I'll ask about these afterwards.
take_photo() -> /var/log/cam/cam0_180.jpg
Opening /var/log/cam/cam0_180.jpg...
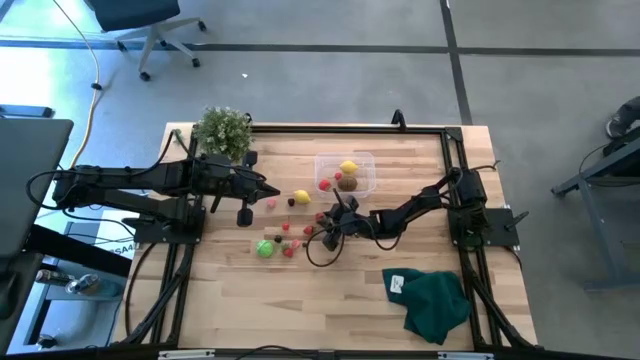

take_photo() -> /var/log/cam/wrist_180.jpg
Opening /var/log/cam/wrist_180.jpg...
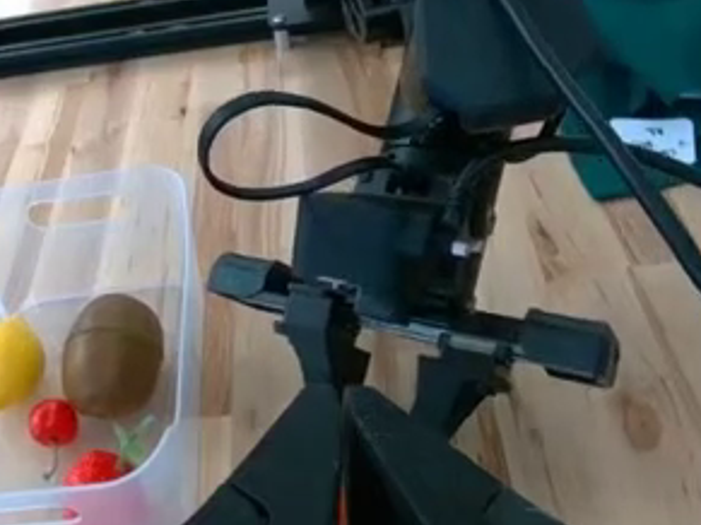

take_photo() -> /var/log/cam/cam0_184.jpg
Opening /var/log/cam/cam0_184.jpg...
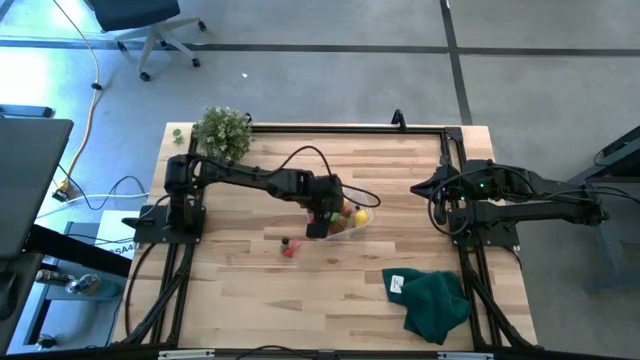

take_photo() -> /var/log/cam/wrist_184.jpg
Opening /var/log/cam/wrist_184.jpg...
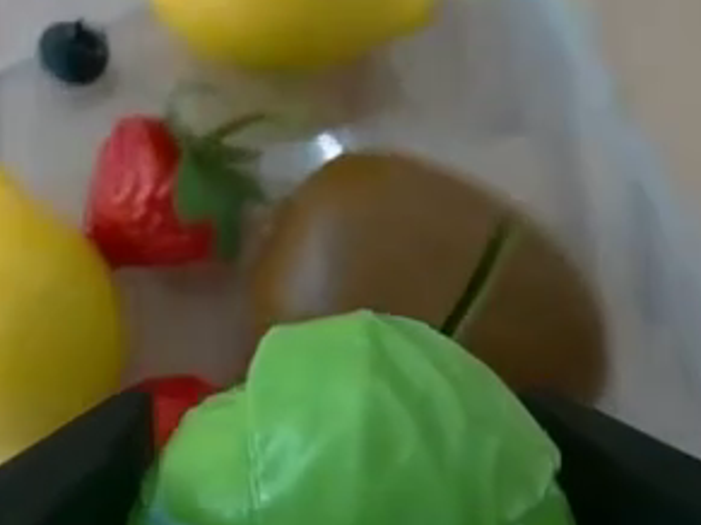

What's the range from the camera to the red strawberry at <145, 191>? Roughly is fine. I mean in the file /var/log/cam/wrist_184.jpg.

144 mm

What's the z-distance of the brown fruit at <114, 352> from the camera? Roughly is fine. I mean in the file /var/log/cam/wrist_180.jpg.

399 mm

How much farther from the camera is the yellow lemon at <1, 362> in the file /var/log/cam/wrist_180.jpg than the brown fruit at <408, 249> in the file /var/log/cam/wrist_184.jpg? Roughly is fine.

298 mm

